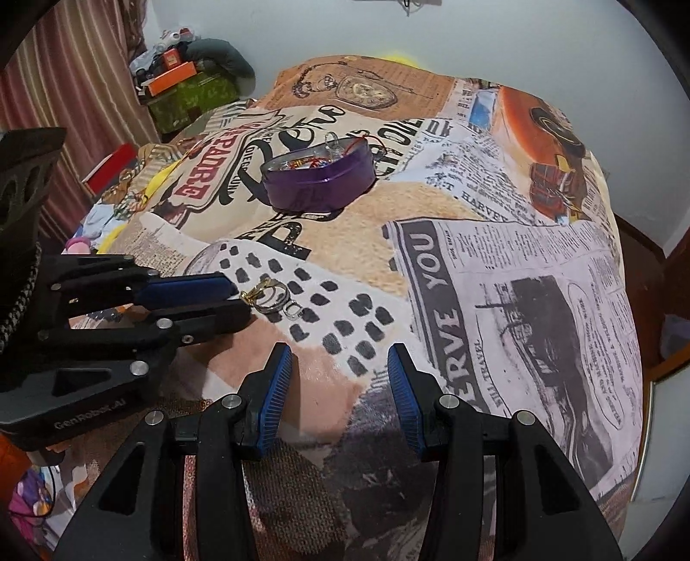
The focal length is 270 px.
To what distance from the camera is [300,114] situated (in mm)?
382

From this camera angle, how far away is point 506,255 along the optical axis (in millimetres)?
177

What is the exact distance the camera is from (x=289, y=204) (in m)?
0.20

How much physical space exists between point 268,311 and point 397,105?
500 mm

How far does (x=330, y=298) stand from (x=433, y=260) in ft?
0.23

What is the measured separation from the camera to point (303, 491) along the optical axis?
78mm

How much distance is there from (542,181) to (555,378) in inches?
13.64

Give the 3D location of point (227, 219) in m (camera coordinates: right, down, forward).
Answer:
(-0.106, -0.064, 0.239)

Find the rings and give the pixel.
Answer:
(270, 296)

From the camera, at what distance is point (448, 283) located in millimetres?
153

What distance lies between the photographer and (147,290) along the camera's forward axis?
0.384 feet

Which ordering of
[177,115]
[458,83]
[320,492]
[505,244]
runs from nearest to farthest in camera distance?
1. [320,492]
2. [505,244]
3. [458,83]
4. [177,115]

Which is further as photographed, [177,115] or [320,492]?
[177,115]

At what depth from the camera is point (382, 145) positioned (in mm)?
267

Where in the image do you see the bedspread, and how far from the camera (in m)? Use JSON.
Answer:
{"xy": [496, 276], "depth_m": 0.167}

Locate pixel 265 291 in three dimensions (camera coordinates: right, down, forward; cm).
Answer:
(-4.2, 0.3, 15.4)

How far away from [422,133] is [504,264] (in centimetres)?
22.0

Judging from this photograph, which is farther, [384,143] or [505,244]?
[384,143]

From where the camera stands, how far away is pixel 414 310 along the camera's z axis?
14.0 cm
